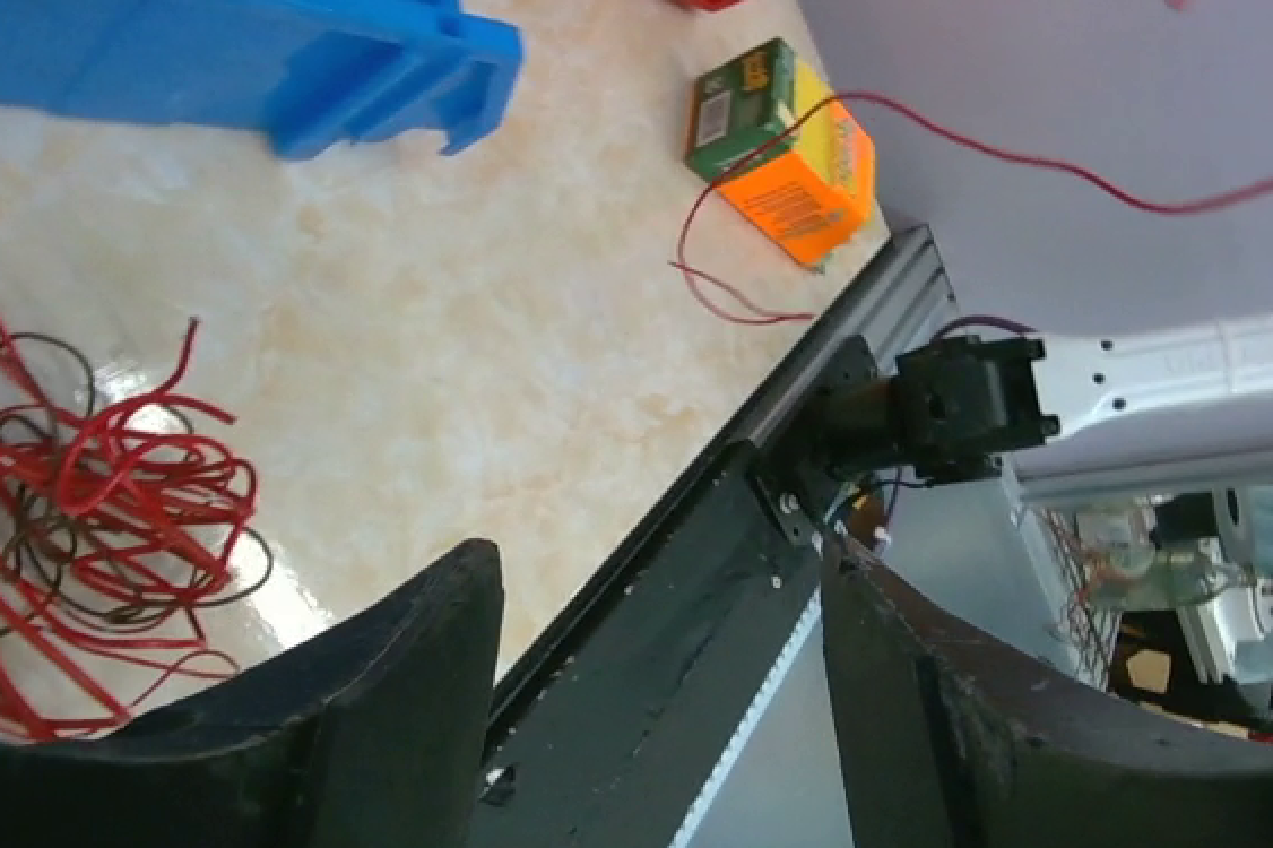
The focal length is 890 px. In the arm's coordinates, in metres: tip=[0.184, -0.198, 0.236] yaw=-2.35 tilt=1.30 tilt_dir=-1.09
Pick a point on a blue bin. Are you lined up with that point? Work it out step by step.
Blue bin: pixel (301, 23)
Where the gripper would land if lowered straight down: (176, 631)
Gap right in the picture ≈ -0.028 m, after correcting for the viewing angle (in raw pixels, the point is right of the landing spot)
Gap up in the picture ≈ 0.165 m
Picture right, in the arm's axes = (cos(yaw), sin(yaw)) = (cos(-2.35), sin(-2.35)) = (-0.703, -0.711)
Picture up, in the arm's axes = (-sin(yaw), cos(yaw)) = (0.711, -0.703)
Move = gap right × picture right + gap up × picture up = -0.028 × (-0.703, -0.711) + 0.165 × (0.711, -0.703) = (0.137, -0.096) m
Target = tip + move = (0.184, -0.198) + (0.137, -0.096) = (0.321, -0.294) m
Length of the move = √(0.137² + (-0.096)²) = 0.167 m
Lined up (within 0.02 m)? 0.167 ≥ 0.02, so no
